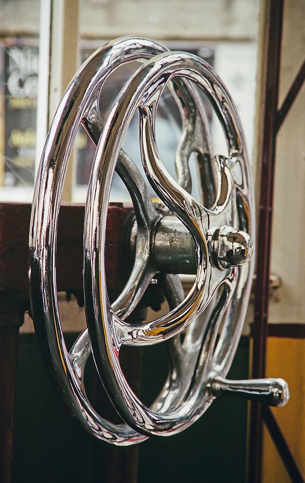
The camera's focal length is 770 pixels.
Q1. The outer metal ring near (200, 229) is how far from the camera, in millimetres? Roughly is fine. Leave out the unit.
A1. 952

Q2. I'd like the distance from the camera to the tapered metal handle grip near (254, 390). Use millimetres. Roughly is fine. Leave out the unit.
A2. 1007

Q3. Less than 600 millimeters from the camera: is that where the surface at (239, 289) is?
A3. No

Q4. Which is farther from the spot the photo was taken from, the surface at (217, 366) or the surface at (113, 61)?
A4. surface at (217, 366)

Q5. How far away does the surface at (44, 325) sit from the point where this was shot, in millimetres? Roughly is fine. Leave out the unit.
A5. 846

